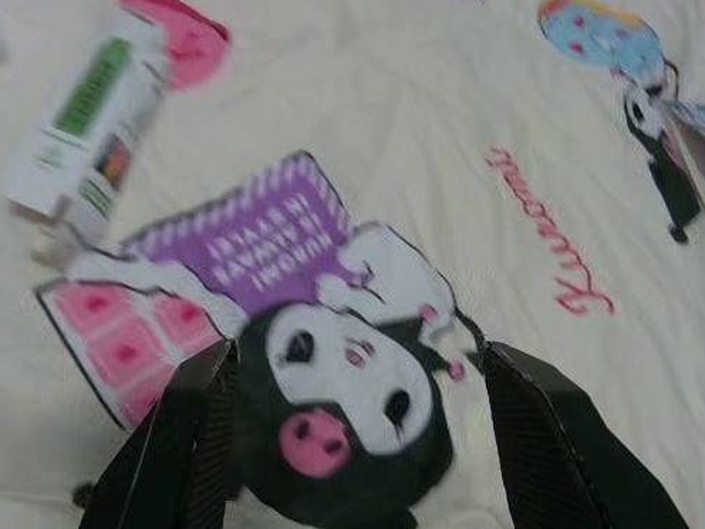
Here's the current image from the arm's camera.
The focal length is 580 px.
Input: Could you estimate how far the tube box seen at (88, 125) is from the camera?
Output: 277 mm
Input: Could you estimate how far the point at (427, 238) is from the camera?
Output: 382 mm
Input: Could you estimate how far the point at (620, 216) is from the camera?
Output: 463 mm
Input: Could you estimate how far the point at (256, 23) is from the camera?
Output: 383 mm
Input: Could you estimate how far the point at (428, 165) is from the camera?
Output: 409 mm
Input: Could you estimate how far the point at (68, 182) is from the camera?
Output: 260 mm
